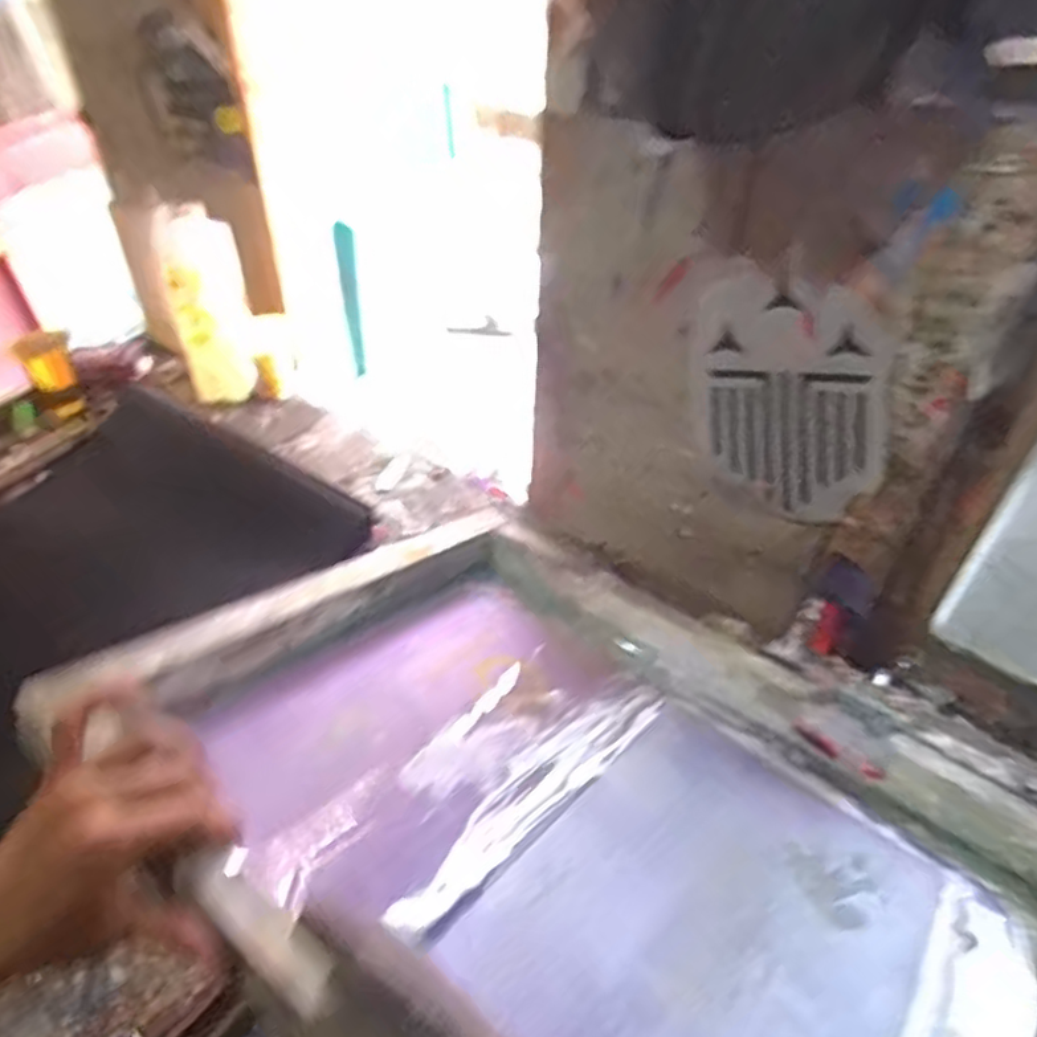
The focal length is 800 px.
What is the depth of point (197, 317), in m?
0.972
